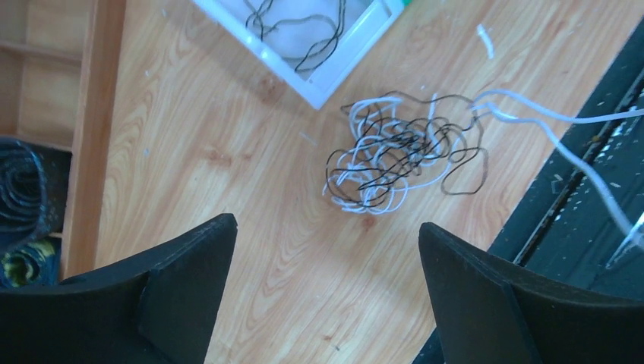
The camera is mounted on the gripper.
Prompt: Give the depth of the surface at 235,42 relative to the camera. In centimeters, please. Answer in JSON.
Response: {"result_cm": 33.4}

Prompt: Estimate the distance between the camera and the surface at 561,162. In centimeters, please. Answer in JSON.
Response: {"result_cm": 31.6}

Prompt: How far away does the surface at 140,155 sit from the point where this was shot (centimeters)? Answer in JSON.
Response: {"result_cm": 35.0}

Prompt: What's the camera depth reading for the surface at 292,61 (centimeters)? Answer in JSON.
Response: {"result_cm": 32.7}

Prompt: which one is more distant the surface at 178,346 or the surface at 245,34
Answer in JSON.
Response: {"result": "surface at 245,34"}

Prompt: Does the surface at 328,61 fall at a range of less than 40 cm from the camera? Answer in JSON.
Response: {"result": true}

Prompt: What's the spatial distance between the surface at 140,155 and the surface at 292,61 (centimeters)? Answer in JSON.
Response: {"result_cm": 19.1}

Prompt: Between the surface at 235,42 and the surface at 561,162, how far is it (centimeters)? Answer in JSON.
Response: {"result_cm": 34.6}

